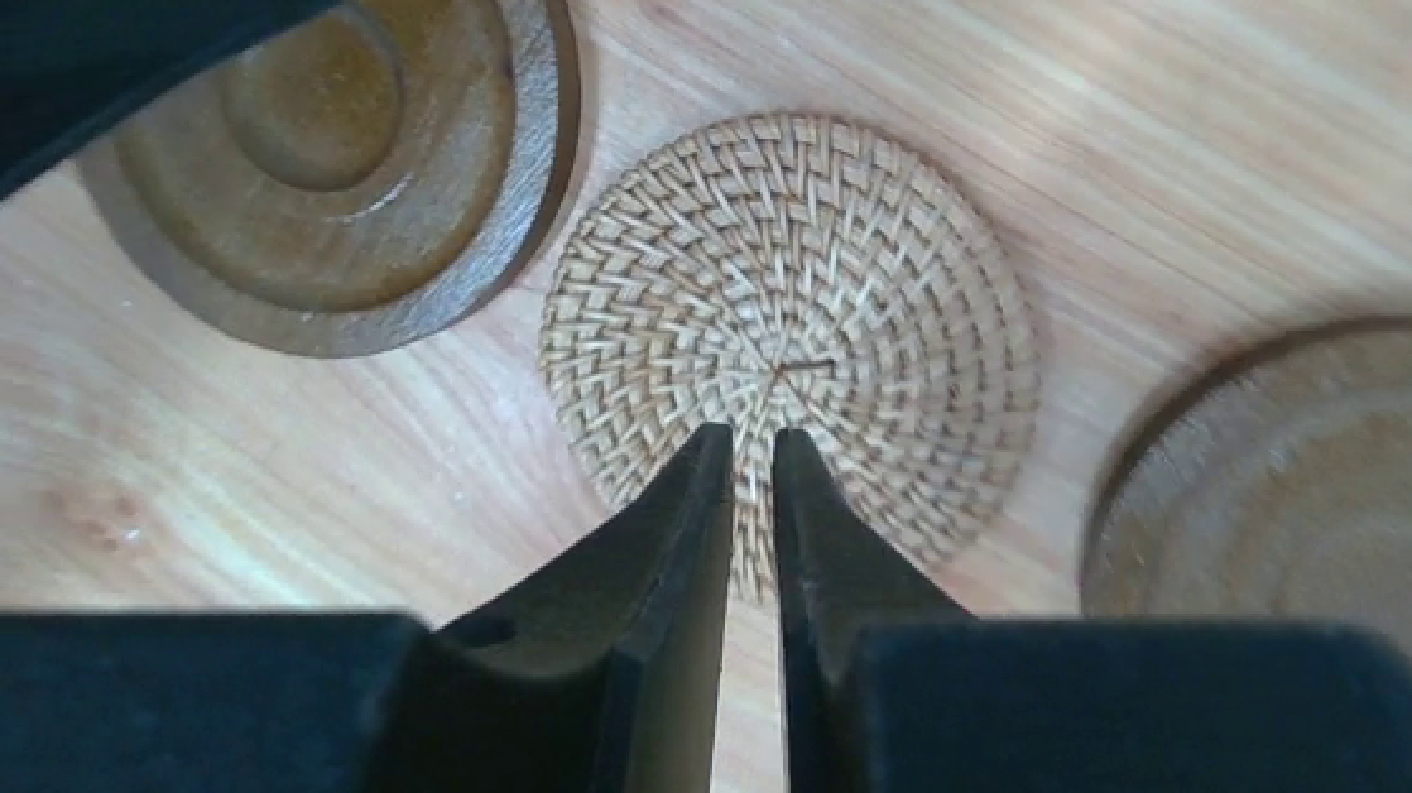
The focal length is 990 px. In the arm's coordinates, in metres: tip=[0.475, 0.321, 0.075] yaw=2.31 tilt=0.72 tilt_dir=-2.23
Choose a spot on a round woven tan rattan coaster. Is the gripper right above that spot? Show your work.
Round woven tan rattan coaster: at (789, 332)
Where the gripper would land: (794, 386)
Offset right in the image ≈ -0.001 m
Offset up in the image ≈ 0.011 m
Image right, in the arm's axes = (cos(yaw), sin(yaw)) = (cos(2.31), sin(2.31)) = (-0.674, 0.739)
Image up, in the arm's axes = (-sin(yaw), cos(yaw)) = (-0.739, -0.674)
Move = offset right * image right + offset up * image up = -0.001 * (-0.674, 0.739) + 0.011 * (-0.739, -0.674) = (-0.007, -0.008) m
Target = tip + move = (0.475, 0.321) + (-0.007, -0.008) = (0.468, 0.313) m
Distance to move = sqrt((-0.007)^2 + (-0.008)^2) = 0.011 m
Lined up (within 0.02 m)? 0.011 < 0.02, so yes
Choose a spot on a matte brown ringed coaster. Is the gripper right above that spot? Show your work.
Matte brown ringed coaster: at (1370, 534)
Where the gripper would land: (794, 386)
Offset right in the image ≈ 0.107 m
Offset up in the image ≈ -0.023 m
Image right, in the arm's axes = (cos(yaw), sin(yaw)) = (cos(2.31), sin(2.31)) = (-0.674, 0.739)
Image up, in the arm's axes = (-sin(yaw), cos(yaw)) = (-0.739, -0.674)
Move = offset right * image right + offset up * image up = 0.107 * (-0.674, 0.739) + (-0.023) * (-0.739, -0.674) = (-0.055, 0.095) m
Target = tip + move = (0.475, 0.321) + (-0.055, 0.095) = (0.420, 0.416) m
Distance to move = sqrt((-0.055)^2 + 0.095^2) = 0.110 m
Lined up (within 0.02 m)? 0.110 >= 0.02, so no
